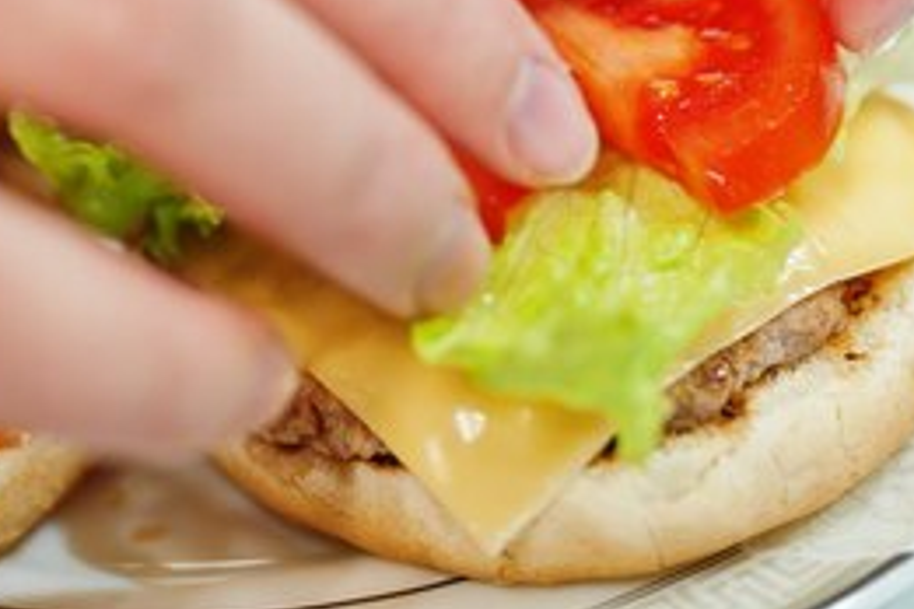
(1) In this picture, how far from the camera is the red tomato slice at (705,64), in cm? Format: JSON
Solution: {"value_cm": 41.1}
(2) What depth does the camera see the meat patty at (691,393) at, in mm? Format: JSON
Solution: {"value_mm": 404}
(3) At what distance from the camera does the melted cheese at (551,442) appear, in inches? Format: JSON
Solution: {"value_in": 15.5}
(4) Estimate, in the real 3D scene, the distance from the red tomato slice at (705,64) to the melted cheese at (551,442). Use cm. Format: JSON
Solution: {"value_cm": 5.7}
